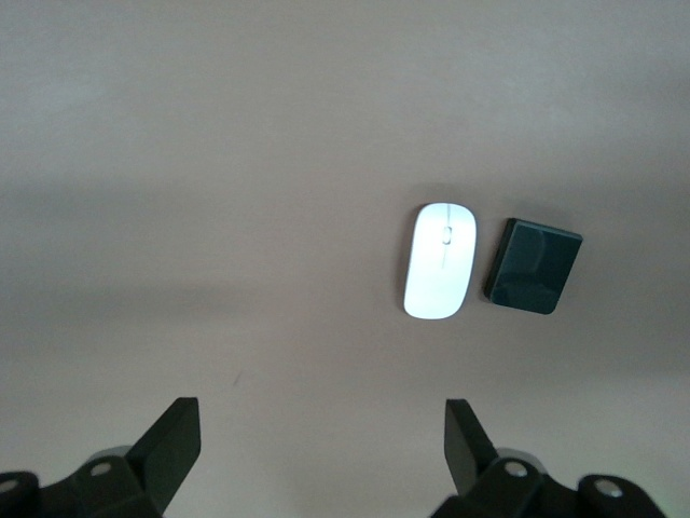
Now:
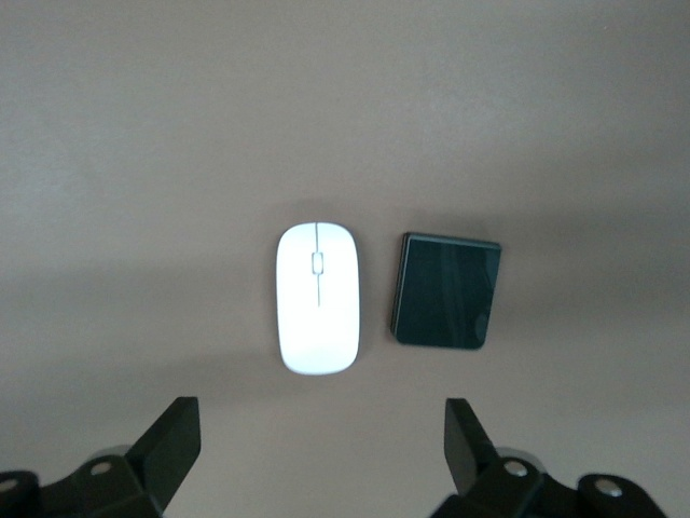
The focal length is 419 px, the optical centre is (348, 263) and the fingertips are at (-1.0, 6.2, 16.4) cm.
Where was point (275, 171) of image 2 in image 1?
[422, 157]
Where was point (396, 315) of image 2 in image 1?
[493, 282]
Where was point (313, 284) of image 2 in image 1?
[441, 251]
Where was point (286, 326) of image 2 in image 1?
[413, 280]
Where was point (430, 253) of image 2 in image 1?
[528, 237]
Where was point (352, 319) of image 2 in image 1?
[462, 281]
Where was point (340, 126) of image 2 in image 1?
[476, 128]
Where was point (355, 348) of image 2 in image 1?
[459, 303]
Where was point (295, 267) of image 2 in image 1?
[430, 236]
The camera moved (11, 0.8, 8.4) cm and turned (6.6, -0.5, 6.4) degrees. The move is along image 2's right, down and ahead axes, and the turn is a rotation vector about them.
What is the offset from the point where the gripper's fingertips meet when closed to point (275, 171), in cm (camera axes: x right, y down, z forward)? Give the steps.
Same point in image 1: (422, 157)
Lens distortion: small
Corrected for the turn = (422, 157) rotated by (-6.6, 0.5, -6.4) degrees = (415, 199)
Parallax in x = 415 - 275 = 140 px
Pixels from centre = 415 - 348 = 67 px
Depth = (focal length * move right - pixels from centre * move ahead) / parallax = (419 * 11 - 67 * 8.4) / 140 = (4609 - 562.8) / 140 = 4046.2 / 140 = 28.9 cm
Right of the camera = (x - centre x) * depth / focal length = (275 - 348) * 28.9 / 419 = -5.0 cm
Down from the camera = (y - centre y) * depth / focal length = (171 - 263) * 28.9 / 419 = -6.3 cm
From the fingertips = (right, down, depth) - fingertips = (-5.0, -6.3, 28.9) - (-1.0, 6.2, 16.4) = (-4.0, -12.5, 12.5) cm
Between the fingers? no
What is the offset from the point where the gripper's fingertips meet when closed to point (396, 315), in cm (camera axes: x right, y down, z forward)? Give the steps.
Same point in image 1: (493, 282)
Lens distortion: small
Corrected for the turn = (493, 282) rotated by (-6.6, 0.5, -6.4) degrees = (502, 314)
Parallax in x = 502 - 396 = 106 px
Pixels from centre = 502 - 348 = 154 px
Depth = (focal length * move right - pixels from centre * move ahead) / parallax = (419 * 11 - 154 * 8.4) / 106 = (4609 - 1293.6) / 106 = 3315.4 / 106 = 31.3 cm
Right of the camera = (x - centre x) * depth / focal length = (396 - 348) * 31.3 / 419 = 3.6 cm
Down from the camera = (y - centre y) * depth / focal length = (315 - 263) * 31.3 / 419 = 3.9 cm
From the fingertips = (right, down, depth) - fingertips = (3.6, 3.9, 31.3) - (-1.0, 6.2, 16.4) = (4.6, -2.3, 14.9) cm
Between the fingers? no
